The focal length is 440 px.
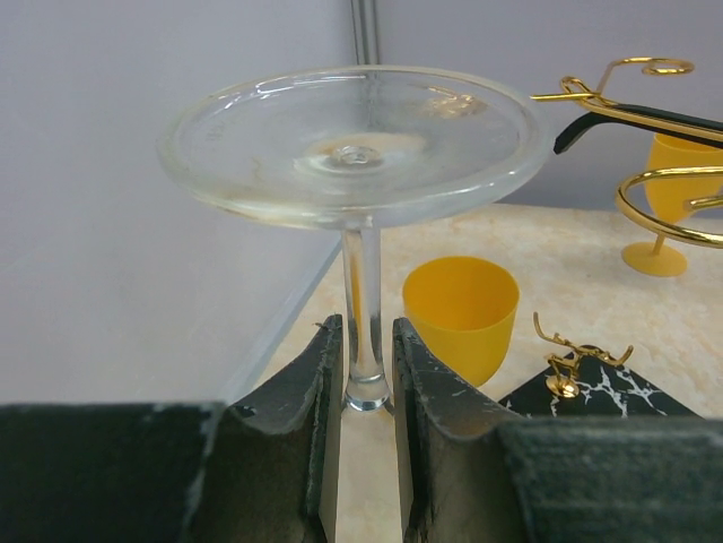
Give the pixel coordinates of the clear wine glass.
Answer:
(350, 147)

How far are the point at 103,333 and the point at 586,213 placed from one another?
0.658 meters

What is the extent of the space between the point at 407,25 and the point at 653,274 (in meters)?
0.498

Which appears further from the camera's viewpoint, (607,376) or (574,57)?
(574,57)

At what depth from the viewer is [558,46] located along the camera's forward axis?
62.4cm

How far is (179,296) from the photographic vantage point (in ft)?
1.325

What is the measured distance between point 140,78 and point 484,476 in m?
0.388

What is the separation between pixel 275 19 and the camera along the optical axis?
1.601 feet

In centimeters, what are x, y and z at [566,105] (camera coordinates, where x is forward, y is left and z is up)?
(66.5, -30.3, 25.3)

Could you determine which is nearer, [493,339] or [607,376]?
[493,339]

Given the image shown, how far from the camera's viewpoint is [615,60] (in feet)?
2.025

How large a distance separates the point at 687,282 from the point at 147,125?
24.11 inches

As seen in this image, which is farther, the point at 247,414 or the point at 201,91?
the point at 201,91

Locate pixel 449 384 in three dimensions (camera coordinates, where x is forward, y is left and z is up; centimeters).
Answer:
(9.0, -1.7, -2.3)

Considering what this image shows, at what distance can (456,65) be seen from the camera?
0.680 metres

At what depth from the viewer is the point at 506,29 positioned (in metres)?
0.631

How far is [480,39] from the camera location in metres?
0.649

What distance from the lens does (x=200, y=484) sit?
3.3cm
